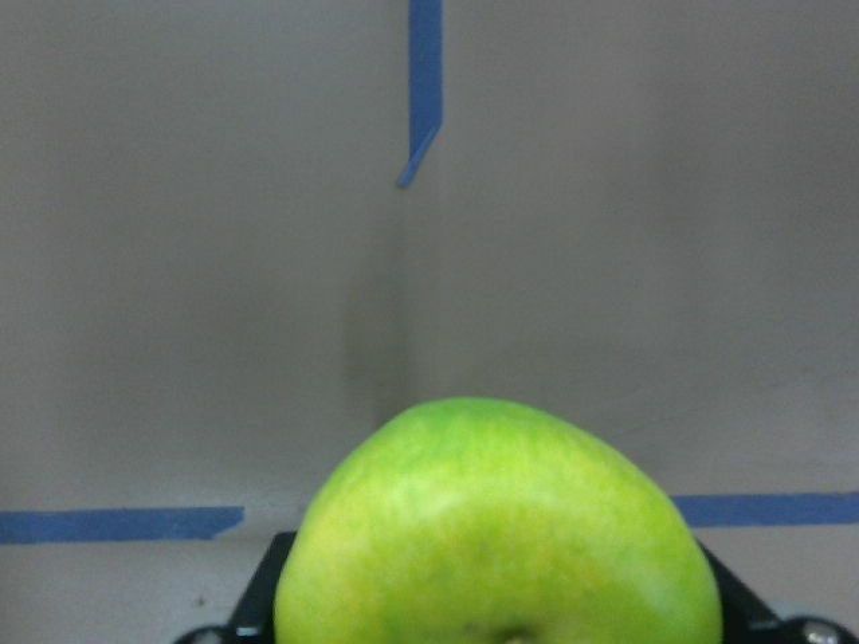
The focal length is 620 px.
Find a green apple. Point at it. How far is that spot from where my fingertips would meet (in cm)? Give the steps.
Where the fingertips would meet: at (478, 546), depth ≈ 16.0 cm
Green apple: at (481, 519), depth ≈ 12.9 cm
Ahead = object depth − fingertip depth = 12.9 − 16.0 = -3.1 cm
Right of the fingertips ≈ -0.2 cm
Down from the fingertips ≈ -1.7 cm
Distance = √(ahead² + right² + down²) = √((-3.1)² + (-0.2)² + (-1.7)²) = 3.5 cm
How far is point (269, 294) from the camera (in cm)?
18.9
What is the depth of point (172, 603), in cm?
19.2
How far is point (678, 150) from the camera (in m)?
0.188
